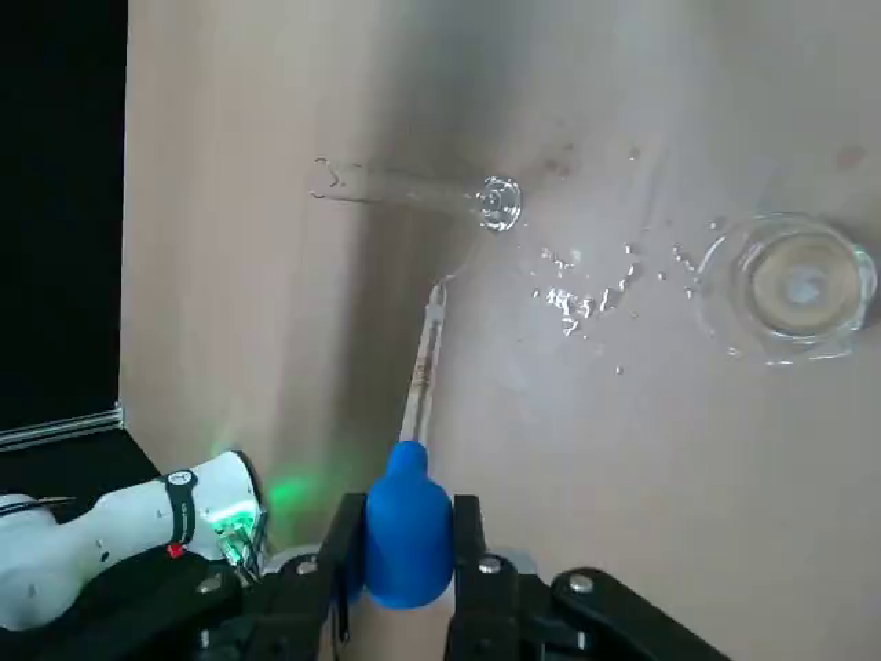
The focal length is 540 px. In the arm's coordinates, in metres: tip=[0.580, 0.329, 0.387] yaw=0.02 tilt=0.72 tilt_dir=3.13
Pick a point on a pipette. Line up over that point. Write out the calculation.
Pipette: pixel (408, 529)
Where the gripper would land: (736, 360)
Gap right in the image ≈ 0.015 m (measured in the arm's xy plane; from this camera angle, the point appears left of the landing spot)
Gap up in the image ≈ 0.008 m (measured in the arm's xy plane; from this camera angle, the point appears below the landing spot)
Image right, in the arm's axes = (cos(yaw), sin(yaw)) = (cos(0.02), sin(0.02)) = (1.000, 0.020)
Image up, in the arm's axes = (-sin(yaw), cos(yaw)) = (-0.020, 1.000)
Move = gap right × image right + gap up × image up = 0.015 × (1.000, 0.020) + 0.008 × (-0.020, 1.000) = (0.015, 0.008) m
Target = tip + move = (0.580, 0.329) + (0.015, 0.008) = (0.595, 0.337) m
Length of the move = √(0.015² + 0.008²) = 0.017 m
Lined up before the move (within 0.02 m)? 0.017 < 0.02, so yes
